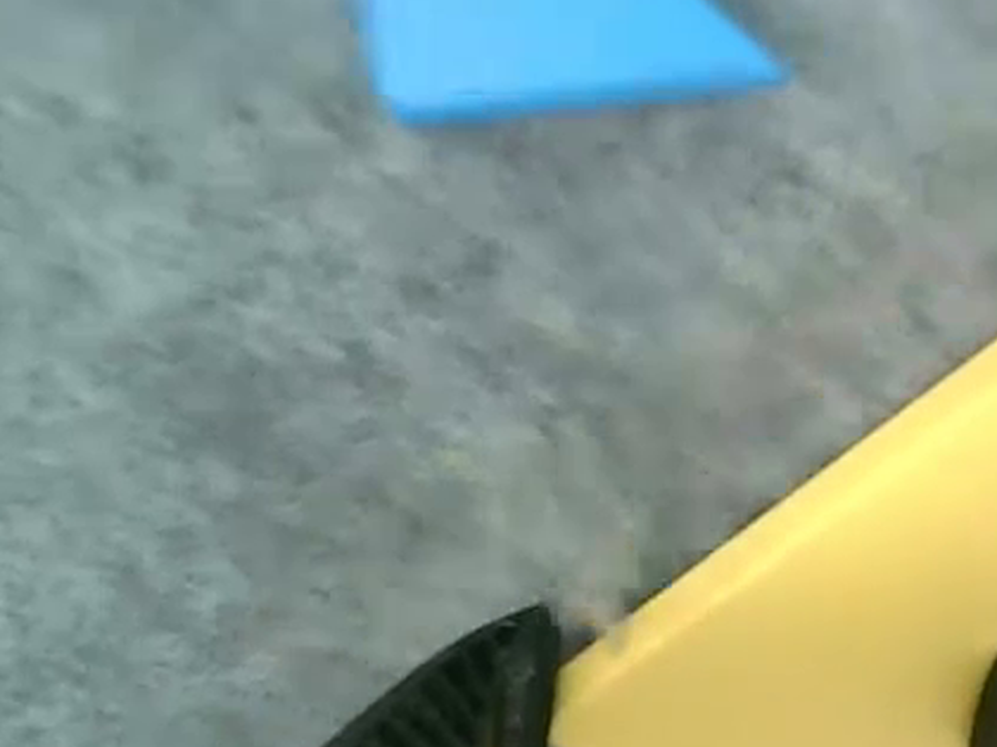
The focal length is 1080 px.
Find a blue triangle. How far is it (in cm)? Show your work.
Position in the image: (530, 13)
Edges: (359, 14), (727, 14)
Size in the image = 727 − 359 = 368 px
Actual size ≈ 3.3 cm
Depth = focal length × actual size ÷ size in the image = 1080 × 3.3 ÷ 368 = 9.7 cm
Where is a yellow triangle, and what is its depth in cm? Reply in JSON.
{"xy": [827, 698], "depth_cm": 12.4}
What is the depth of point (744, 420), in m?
0.121
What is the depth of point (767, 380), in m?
0.119
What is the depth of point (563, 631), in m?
0.131
